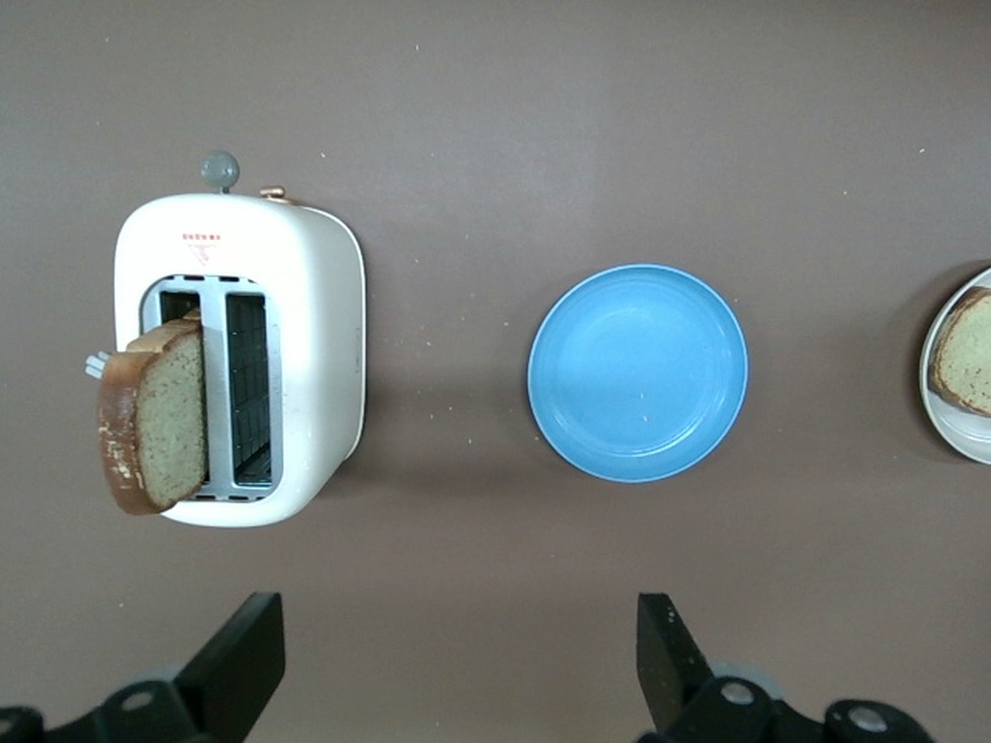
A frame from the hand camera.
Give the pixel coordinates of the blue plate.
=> x=640, y=373
